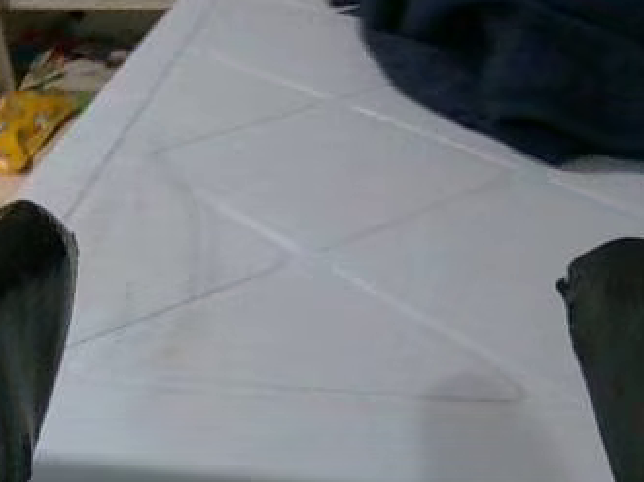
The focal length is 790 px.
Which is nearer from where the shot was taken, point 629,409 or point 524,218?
point 629,409

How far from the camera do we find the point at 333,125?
37.9cm

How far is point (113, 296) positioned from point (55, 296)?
172 millimetres

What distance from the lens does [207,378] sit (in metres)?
0.227

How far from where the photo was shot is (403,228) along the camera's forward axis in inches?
11.82

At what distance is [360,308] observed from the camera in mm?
257

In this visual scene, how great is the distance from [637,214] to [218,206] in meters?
0.162

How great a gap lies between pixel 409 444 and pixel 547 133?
19.2 cm

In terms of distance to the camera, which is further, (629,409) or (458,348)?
(458,348)

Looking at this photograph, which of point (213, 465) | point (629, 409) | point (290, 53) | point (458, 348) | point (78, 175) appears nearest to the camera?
point (629, 409)

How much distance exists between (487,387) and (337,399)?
0.141ft

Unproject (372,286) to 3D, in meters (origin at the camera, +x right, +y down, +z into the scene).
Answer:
(0.017, 0.016, 0.268)

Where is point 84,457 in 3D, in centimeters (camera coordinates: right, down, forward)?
(-6.3, 5.7, 20.2)

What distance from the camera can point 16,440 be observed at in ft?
0.256

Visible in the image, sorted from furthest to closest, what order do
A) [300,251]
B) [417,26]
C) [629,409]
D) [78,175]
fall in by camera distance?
[417,26]
[78,175]
[300,251]
[629,409]

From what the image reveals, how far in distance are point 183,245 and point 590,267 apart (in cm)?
20.3

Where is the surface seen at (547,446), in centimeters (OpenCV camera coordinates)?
(5.8, 5.4, 21.0)

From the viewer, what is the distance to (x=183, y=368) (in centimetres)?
23.0

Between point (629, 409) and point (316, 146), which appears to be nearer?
point (629, 409)

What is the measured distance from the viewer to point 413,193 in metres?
0.324

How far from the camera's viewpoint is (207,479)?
201 millimetres

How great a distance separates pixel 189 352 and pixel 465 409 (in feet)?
0.269

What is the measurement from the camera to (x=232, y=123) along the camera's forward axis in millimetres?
381
